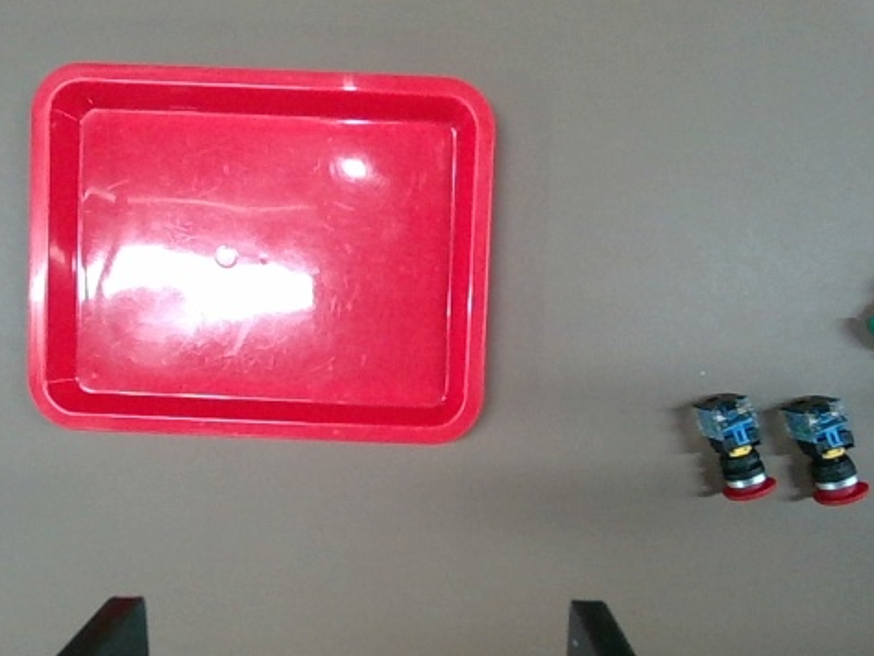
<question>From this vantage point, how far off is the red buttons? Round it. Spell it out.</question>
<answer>fifty-three centimetres</answer>
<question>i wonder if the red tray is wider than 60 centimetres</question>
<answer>no</answer>
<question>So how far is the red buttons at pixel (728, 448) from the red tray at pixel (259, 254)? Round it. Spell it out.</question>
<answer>thirty-eight centimetres</answer>
